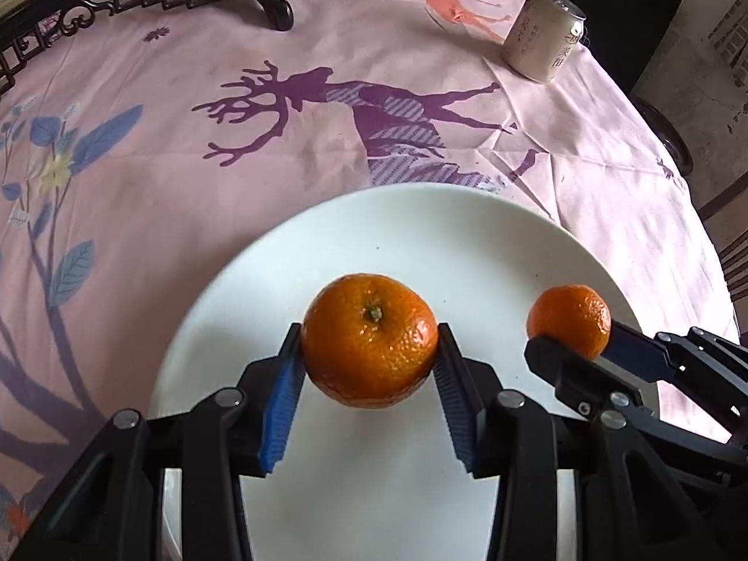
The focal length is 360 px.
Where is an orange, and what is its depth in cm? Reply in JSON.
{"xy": [369, 337], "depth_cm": 9.8}
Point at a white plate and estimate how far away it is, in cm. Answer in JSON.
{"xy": [369, 527], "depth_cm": 11.9}
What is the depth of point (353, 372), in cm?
9.4
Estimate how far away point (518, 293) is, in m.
0.18
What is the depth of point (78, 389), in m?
0.12
